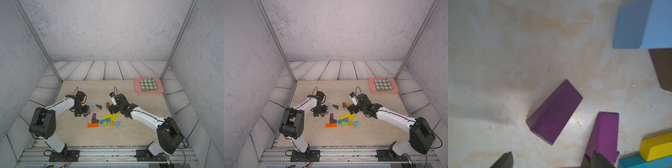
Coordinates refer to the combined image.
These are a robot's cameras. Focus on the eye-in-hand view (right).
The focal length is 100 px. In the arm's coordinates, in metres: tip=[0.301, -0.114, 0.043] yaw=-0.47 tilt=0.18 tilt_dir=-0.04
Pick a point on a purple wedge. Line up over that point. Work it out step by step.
Purple wedge: at (555, 113)
Where the gripper would land: (547, 147)
Gap right in the image ~ 0.009 m
Gap up in the image ~ 0.030 m
Image right, in the arm's axes = (cos(yaw), sin(yaw)) = (cos(-0.47), sin(-0.47)) = (0.892, -0.453)
Image up, in the arm's axes = (-sin(yaw), cos(yaw)) = (0.453, 0.892)
Move = gap right * image right + gap up * image up = 0.009 * (0.892, -0.453) + 0.030 * (0.453, 0.892) = (0.022, 0.023) m
Target = tip + move = (0.301, -0.114) + (0.022, 0.023) = (0.323, -0.091) m
Length of the move = sqrt(0.022**2 + 0.023**2) = 0.032 m
Lined up to begin with (within 0.02 m)? 0.032 >= 0.02, so no
